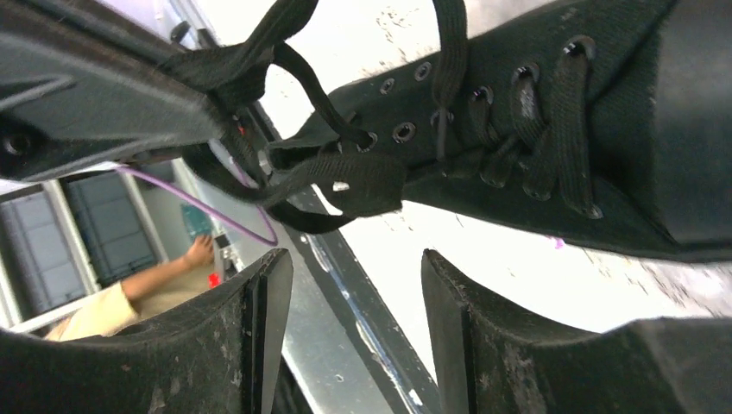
- gripper lateral delta to the all-black low-cut shoe at (572, 146): 6 cm right.
- the all-black low-cut shoe at (572, 146) depth estimate: 10 cm.
